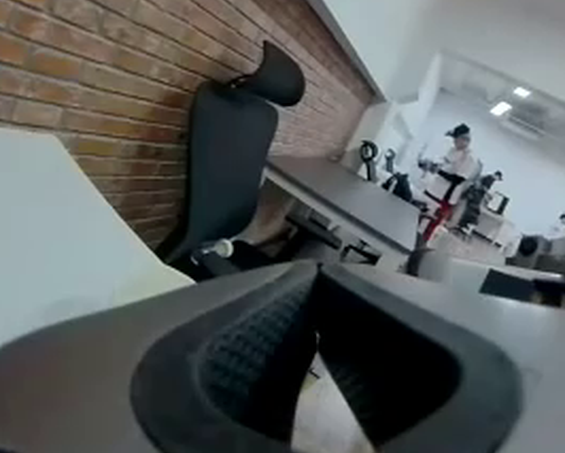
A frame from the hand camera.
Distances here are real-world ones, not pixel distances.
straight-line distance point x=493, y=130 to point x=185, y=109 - 5.97 m.
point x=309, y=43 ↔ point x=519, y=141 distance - 5.48 m.
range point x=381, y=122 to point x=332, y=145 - 0.69 m.
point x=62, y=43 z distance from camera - 0.53 m.
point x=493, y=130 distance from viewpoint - 5.01 m.
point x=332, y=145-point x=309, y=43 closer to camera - Point x=309, y=43.
